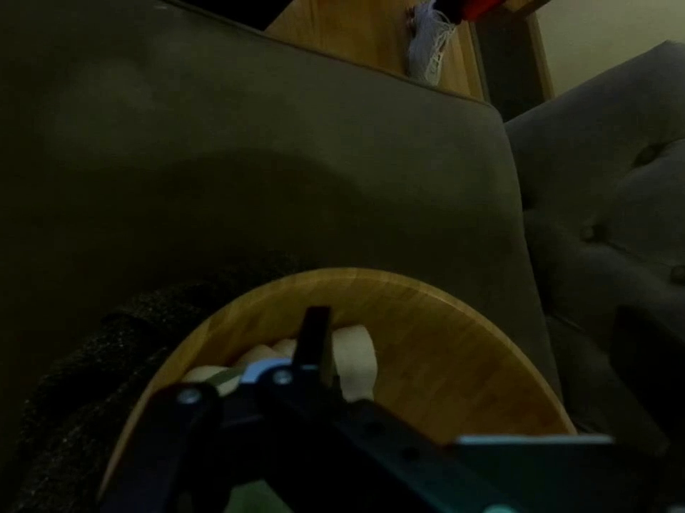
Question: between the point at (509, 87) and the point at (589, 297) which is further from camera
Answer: point at (509, 87)

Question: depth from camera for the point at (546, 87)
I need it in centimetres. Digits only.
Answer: 199.8

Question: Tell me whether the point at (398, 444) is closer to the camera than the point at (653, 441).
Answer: Yes.

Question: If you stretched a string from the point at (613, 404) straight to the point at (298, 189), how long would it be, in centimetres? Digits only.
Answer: 50.9

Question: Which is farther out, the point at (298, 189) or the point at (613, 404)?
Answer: point at (613, 404)

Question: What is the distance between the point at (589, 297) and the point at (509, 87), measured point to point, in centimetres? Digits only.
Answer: 136.5

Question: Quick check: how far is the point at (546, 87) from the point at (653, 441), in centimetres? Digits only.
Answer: 167.7

